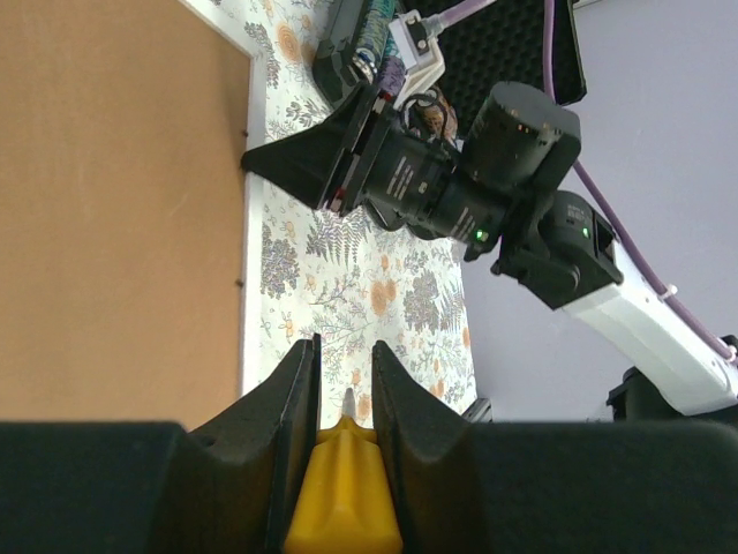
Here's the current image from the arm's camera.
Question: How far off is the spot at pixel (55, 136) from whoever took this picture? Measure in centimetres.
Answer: About 27cm

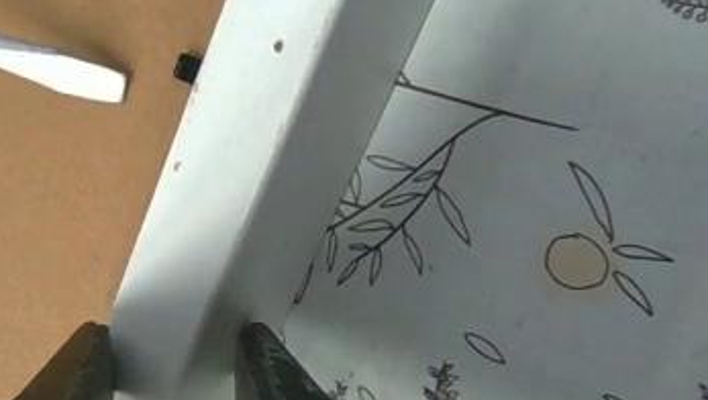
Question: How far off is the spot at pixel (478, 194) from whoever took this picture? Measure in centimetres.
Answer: About 14cm

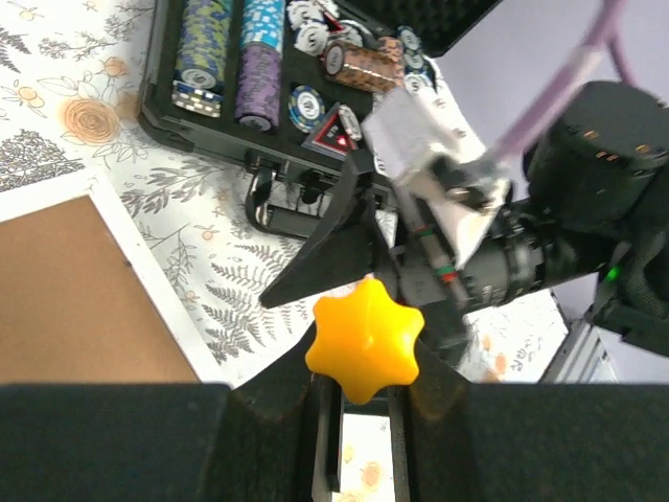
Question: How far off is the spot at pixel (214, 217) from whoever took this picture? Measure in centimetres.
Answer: About 42cm

